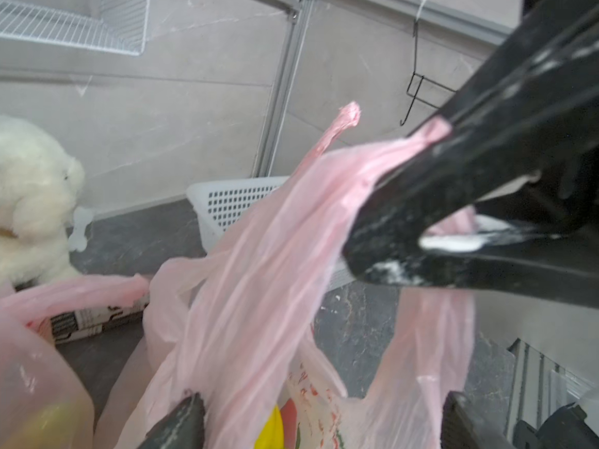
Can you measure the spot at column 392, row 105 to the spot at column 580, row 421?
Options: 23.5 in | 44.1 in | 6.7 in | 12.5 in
23.5 in
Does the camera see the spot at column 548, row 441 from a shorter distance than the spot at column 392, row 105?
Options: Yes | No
Yes
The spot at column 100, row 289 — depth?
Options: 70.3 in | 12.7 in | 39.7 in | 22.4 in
12.7 in
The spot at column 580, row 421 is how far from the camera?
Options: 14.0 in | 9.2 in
14.0 in
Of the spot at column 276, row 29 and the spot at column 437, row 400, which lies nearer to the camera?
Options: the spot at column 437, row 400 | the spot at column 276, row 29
the spot at column 437, row 400
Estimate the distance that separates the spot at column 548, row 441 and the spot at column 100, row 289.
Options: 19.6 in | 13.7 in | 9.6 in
19.6 in
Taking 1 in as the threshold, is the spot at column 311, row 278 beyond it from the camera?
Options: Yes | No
Yes
